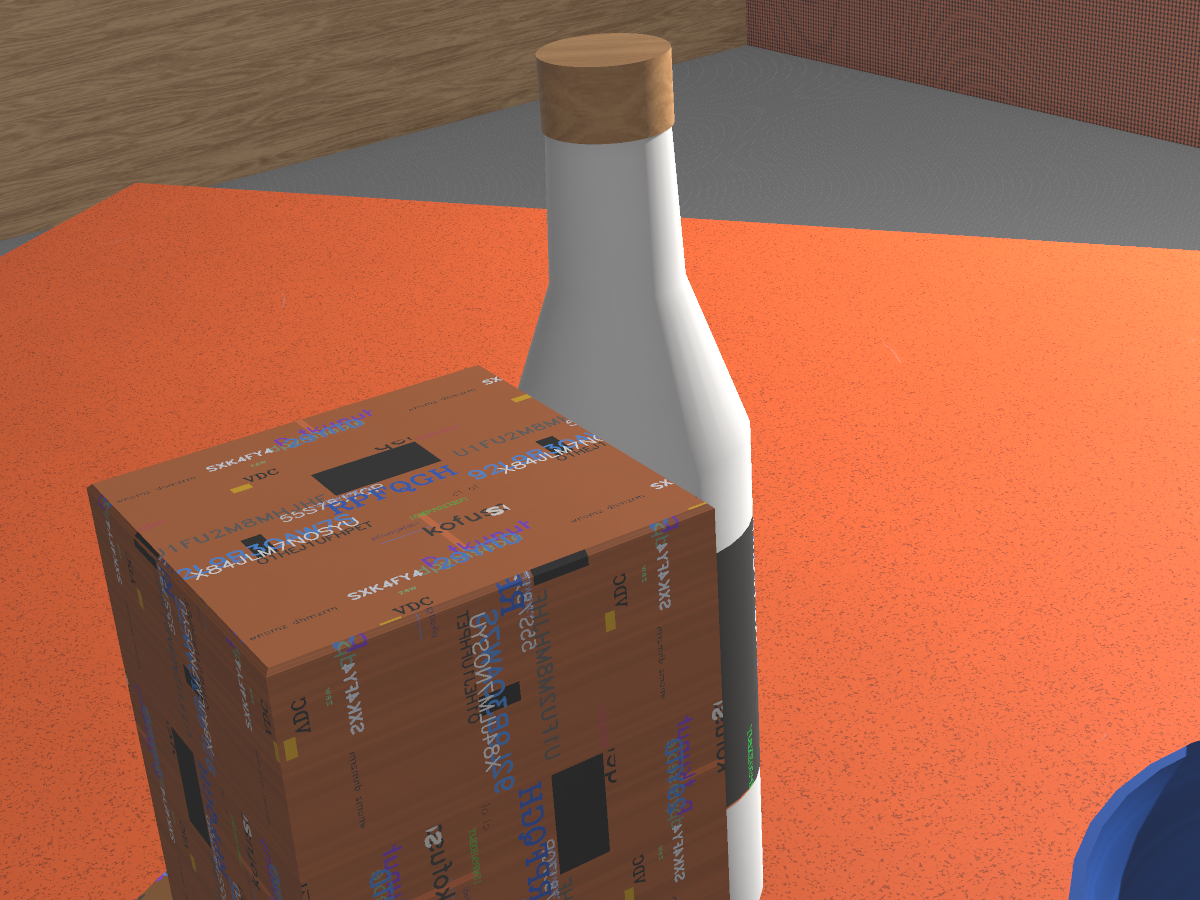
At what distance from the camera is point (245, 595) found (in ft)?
0.84

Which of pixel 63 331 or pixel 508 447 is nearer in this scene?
pixel 508 447

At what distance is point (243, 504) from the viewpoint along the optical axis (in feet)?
0.92

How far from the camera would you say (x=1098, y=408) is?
2.474 feet

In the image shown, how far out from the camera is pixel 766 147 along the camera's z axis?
369.1cm

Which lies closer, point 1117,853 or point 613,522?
point 613,522

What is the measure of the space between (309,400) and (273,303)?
0.13 metres

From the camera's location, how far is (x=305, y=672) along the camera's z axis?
9.49 inches

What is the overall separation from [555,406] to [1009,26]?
358.4 centimetres

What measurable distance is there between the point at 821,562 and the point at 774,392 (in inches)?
5.85

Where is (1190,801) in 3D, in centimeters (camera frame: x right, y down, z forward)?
(14.8, 8.8, 45.6)

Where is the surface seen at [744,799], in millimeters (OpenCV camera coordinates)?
(37, 90, 471)

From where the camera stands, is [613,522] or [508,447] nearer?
[613,522]

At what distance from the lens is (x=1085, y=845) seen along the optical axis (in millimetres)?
427

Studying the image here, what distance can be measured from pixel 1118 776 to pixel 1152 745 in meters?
0.02

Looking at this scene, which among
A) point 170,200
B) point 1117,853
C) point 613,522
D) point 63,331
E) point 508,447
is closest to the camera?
point 613,522

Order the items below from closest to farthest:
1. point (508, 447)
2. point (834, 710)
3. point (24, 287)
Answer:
point (508, 447)
point (834, 710)
point (24, 287)

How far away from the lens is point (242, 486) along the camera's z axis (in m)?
0.29

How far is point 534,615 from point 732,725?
207 mm

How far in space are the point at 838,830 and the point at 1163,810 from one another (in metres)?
0.10

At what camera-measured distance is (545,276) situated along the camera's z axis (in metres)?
0.93

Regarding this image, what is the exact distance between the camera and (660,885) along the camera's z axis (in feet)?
0.96

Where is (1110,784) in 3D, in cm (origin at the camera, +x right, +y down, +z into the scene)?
(14.8, 9.7, 52.9)
